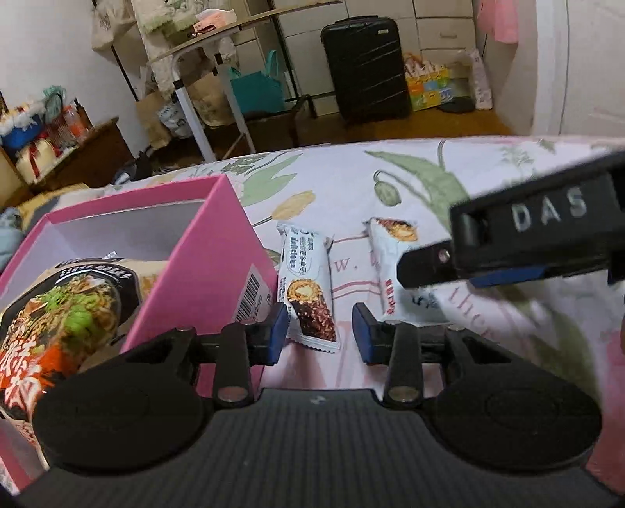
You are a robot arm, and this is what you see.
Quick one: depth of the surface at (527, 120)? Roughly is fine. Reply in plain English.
In this image, the depth of the surface at (527, 120) is roughly 0.90 metres.
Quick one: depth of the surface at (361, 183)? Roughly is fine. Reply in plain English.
In this image, the depth of the surface at (361, 183) is roughly 0.29 metres.
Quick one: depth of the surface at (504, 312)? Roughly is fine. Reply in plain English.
In this image, the depth of the surface at (504, 312) is roughly 0.16 metres.
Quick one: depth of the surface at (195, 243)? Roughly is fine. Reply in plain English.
In this image, the depth of the surface at (195, 243) is roughly 0.12 metres.
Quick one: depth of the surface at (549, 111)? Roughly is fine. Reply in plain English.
In this image, the depth of the surface at (549, 111) is roughly 0.78 metres.
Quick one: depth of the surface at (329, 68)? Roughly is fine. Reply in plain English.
In this image, the depth of the surface at (329, 68) is roughly 1.32 metres.
